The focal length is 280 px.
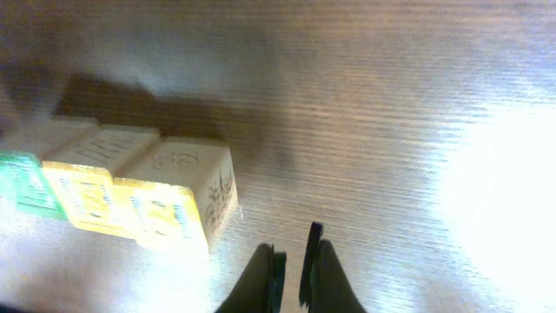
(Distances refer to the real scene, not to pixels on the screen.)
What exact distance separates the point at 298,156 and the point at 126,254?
14.0 centimetres

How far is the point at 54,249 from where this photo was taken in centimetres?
20.0

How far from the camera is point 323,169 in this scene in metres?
0.107

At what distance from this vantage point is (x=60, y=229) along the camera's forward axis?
0.182 m

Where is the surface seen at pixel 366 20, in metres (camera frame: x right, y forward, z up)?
(0.025, 0.078, 0.037)

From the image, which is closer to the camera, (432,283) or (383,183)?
(383,183)

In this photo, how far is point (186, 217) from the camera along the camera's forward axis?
0.095 metres

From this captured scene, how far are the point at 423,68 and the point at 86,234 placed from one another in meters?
0.204

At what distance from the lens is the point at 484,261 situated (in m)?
0.110

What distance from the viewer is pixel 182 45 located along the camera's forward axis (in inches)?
3.74

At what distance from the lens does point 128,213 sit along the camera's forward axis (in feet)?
0.332

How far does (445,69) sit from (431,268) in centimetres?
8.5

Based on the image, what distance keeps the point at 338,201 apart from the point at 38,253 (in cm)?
23.1

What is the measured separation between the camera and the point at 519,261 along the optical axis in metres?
0.106

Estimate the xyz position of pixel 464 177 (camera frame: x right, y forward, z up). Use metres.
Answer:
(0.064, 0.094, -0.007)

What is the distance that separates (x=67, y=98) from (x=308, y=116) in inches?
4.12

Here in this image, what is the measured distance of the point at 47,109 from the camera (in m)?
0.127

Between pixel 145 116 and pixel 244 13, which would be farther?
pixel 145 116

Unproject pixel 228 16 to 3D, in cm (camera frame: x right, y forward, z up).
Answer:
(-1.4, 8.6, 4.3)

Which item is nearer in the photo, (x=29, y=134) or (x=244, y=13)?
(x=244, y=13)

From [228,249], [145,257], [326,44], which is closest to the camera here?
[326,44]

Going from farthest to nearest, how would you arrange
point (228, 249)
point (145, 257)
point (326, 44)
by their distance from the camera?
point (145, 257) > point (228, 249) > point (326, 44)

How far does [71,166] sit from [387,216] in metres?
0.117
